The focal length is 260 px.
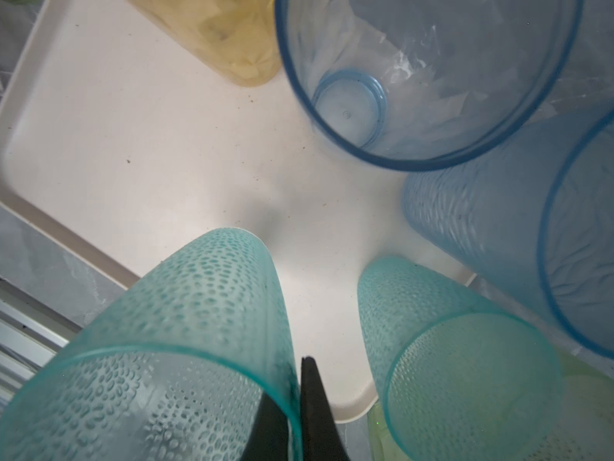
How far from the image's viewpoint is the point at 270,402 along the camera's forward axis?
0.073 metres

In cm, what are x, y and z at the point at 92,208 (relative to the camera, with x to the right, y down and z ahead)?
(-18.3, -1.8, 21.4)

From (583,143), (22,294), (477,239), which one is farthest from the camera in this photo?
(22,294)

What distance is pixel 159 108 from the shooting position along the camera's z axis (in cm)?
19.9

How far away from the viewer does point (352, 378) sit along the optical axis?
0.248 metres

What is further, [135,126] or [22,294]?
[22,294]

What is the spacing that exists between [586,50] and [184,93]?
315 millimetres

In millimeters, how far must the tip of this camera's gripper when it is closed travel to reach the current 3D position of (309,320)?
144

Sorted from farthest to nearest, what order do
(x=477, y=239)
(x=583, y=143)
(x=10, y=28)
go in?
(x=10, y=28) → (x=477, y=239) → (x=583, y=143)

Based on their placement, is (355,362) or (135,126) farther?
(355,362)

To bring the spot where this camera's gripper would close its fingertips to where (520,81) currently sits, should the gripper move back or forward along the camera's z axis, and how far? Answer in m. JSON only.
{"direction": "back", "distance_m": 0.017}

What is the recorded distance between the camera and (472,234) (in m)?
0.119

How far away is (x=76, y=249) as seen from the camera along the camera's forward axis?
21.2cm

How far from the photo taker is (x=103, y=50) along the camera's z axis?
7.51 inches

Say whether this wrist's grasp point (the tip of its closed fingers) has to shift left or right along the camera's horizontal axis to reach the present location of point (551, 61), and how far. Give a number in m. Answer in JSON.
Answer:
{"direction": "right", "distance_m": 0.073}

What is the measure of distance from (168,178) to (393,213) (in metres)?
0.189

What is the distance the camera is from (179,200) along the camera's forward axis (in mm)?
214

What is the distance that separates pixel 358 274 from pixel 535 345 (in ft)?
0.406

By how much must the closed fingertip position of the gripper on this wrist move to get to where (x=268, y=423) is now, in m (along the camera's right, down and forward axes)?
(-0.006, -0.002, -0.029)

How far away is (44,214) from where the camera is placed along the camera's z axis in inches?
8.40

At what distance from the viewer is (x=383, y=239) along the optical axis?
22.3 centimetres

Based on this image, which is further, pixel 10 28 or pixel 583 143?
pixel 10 28

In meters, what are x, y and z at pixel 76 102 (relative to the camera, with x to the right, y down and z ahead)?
(-0.184, -0.096, 0.198)

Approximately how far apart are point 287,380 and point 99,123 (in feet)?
0.779

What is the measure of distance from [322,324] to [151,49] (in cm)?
25.3

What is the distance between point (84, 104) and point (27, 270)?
5.99 inches

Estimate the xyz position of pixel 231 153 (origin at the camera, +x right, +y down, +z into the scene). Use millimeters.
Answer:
(-62, -59, 207)
